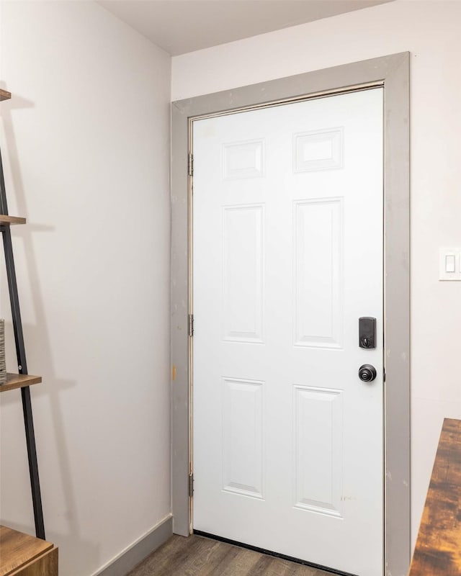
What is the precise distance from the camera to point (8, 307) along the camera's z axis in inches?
62.2

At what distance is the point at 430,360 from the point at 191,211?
126cm

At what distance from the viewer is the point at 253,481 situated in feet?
7.31

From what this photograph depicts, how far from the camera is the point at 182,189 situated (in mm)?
2344

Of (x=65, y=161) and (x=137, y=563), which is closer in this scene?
(x=65, y=161)

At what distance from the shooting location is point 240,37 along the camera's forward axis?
2.20 m

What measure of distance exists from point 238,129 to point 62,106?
31.6 inches

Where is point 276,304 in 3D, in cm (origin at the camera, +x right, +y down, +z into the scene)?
(21, 8, 216)

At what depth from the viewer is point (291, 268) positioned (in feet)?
7.00

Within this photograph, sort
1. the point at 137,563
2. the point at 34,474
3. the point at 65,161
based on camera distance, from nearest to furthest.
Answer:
the point at 34,474 < the point at 65,161 < the point at 137,563

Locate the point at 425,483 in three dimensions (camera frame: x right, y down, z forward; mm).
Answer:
(763, 766, 1882)

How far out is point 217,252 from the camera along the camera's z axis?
229cm

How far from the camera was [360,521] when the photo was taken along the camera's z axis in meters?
2.00

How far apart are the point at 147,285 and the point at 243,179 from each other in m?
0.67

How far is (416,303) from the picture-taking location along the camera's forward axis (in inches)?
74.3

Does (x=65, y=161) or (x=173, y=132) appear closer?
(x=65, y=161)

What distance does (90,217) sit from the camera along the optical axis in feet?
6.31

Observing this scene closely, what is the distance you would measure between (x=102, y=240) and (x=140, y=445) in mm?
954

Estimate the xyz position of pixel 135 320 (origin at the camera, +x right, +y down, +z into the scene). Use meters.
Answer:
(-0.43, 0.15, 2.17)

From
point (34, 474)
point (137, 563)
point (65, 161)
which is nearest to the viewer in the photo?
point (34, 474)

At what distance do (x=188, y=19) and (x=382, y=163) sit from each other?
1.03 metres

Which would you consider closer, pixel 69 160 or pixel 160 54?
pixel 69 160

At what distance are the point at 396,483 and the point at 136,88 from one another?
6.63 feet
